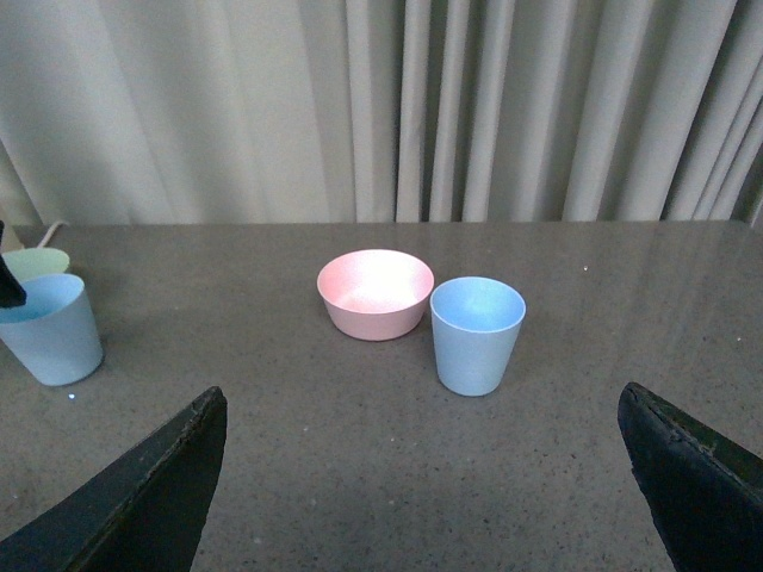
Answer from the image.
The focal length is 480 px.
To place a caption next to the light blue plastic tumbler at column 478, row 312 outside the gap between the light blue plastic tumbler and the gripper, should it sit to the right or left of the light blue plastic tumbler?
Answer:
right
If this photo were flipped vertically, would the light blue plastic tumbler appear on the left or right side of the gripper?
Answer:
right
